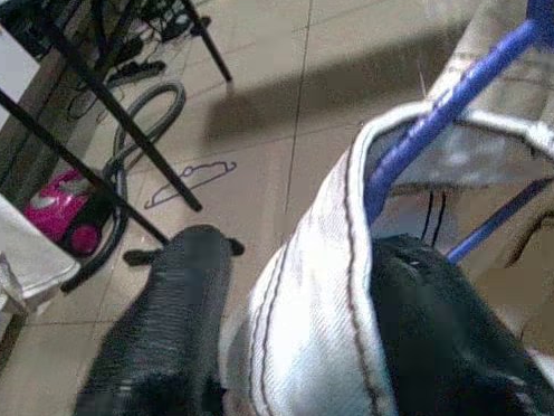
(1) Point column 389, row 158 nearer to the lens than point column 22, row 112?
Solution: yes
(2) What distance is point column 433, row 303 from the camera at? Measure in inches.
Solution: 2.5in
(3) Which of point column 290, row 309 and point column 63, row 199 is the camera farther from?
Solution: point column 63, row 199
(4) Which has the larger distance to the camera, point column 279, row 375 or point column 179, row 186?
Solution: point column 179, row 186
